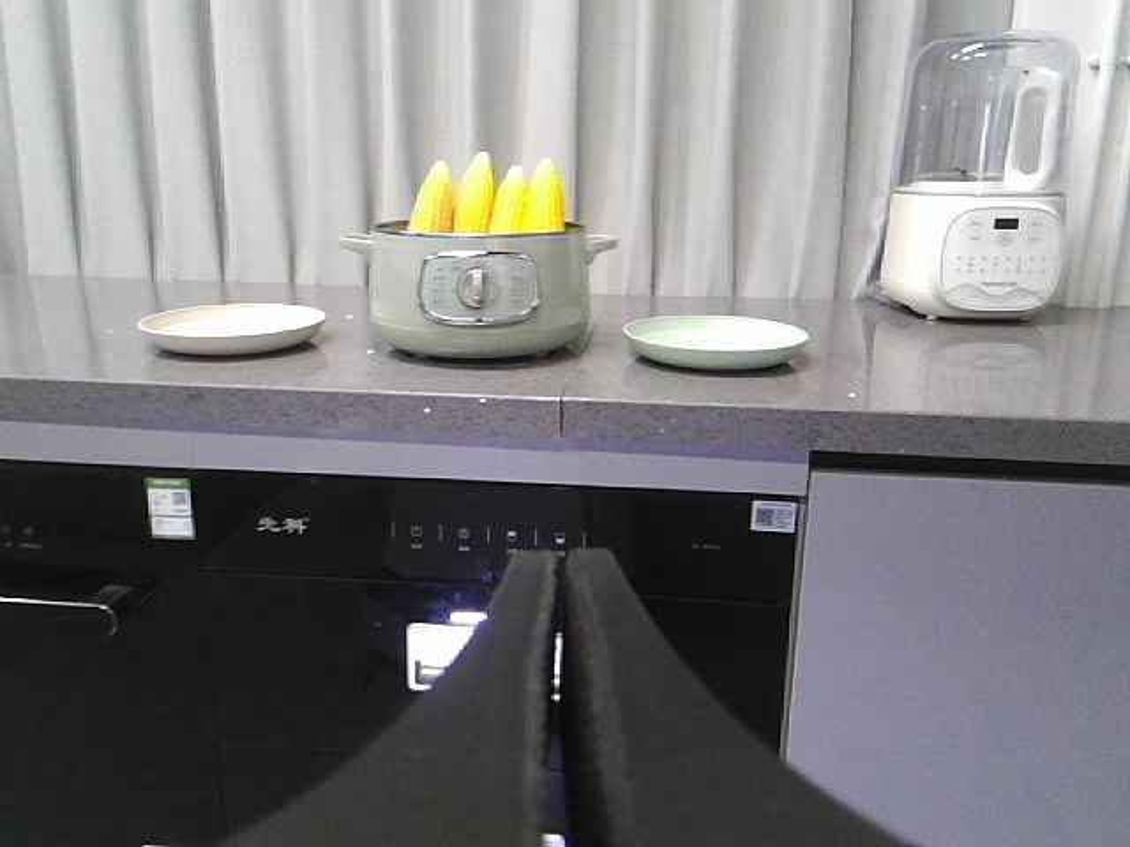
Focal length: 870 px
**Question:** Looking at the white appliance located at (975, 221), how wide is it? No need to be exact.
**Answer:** Roughly 21 centimetres.

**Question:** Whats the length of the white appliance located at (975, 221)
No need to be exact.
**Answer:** That's around 36 centimetres.

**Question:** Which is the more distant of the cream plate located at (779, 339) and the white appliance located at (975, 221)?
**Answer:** The white appliance is further.

